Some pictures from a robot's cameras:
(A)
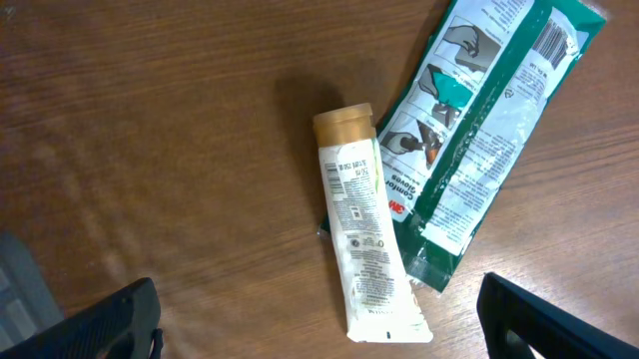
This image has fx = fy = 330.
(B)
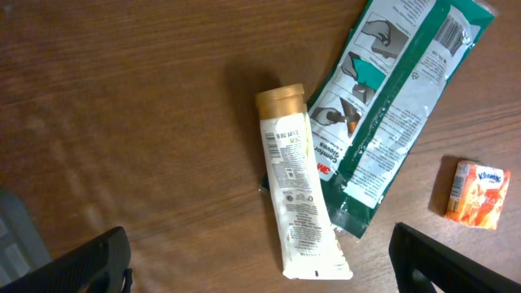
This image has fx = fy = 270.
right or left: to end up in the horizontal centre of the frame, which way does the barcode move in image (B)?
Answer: left
